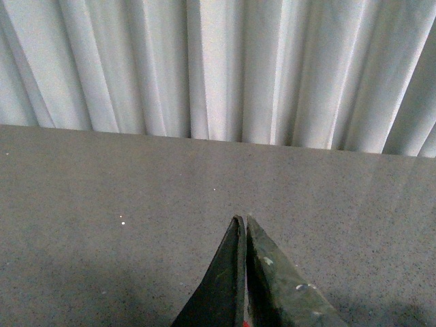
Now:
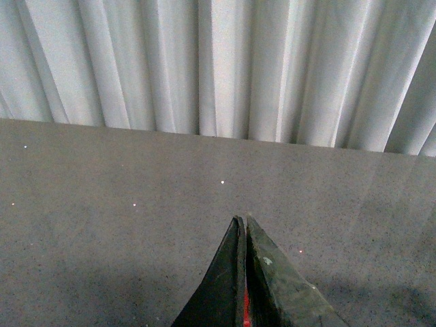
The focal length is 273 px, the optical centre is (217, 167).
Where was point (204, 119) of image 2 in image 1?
[196, 122]
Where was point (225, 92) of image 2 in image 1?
[216, 94]
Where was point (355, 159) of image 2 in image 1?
[353, 161]
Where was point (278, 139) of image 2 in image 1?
[272, 142]
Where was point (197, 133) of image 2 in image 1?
[189, 137]
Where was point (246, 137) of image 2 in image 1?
[240, 140]
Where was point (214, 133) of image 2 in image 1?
[206, 136]
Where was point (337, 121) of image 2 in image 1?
[334, 123]
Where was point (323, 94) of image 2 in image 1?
[319, 95]
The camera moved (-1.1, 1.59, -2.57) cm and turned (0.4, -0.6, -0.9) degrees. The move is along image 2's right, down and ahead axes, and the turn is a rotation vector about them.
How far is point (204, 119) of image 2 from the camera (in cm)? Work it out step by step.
Same point in image 1: (196, 122)
Lens distortion: small
Corrected for the turn = (196, 122) rotated by (-0.4, 0.6, 0.9) degrees = (200, 124)
Parallax in y = 124 - 119 = 5 px, too small to triangulate
Depth by eye ≈ 66.7 cm
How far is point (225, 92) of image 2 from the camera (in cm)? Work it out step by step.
Same point in image 1: (216, 94)
Lens distortion: small
Corrected for the turn = (216, 94) rotated by (-0.4, 0.6, 0.9) degrees = (220, 96)
Parallax in x = 220 - 225 = -5 px, too small to triangulate
Depth by eye ≈ 63.1 cm
